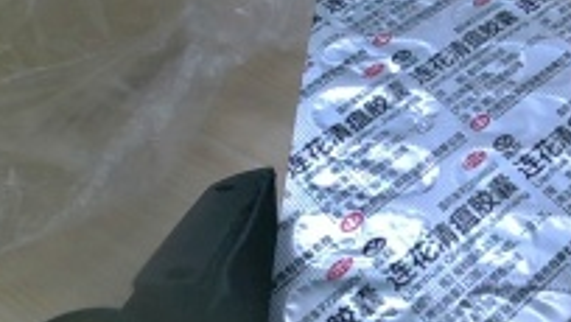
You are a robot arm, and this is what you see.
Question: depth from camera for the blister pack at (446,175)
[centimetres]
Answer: Looks like 9.0 centimetres.

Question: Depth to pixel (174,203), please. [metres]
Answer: 0.194 metres from the camera.

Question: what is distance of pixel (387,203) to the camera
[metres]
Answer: About 0.090 metres from the camera.

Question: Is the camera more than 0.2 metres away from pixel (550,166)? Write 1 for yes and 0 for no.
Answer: 0

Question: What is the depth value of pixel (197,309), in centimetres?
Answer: The depth is 7.0 centimetres.

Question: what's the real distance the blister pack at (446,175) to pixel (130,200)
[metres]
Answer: That's roughly 0.131 metres.

